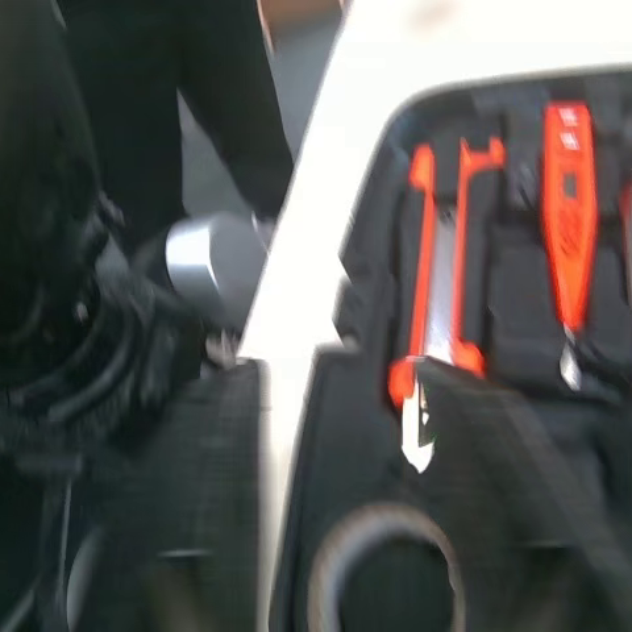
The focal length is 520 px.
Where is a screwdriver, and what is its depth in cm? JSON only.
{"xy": [570, 204], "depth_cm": 18.4}
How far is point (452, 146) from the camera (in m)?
0.218
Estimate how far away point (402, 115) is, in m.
0.227
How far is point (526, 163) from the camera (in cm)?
20.3
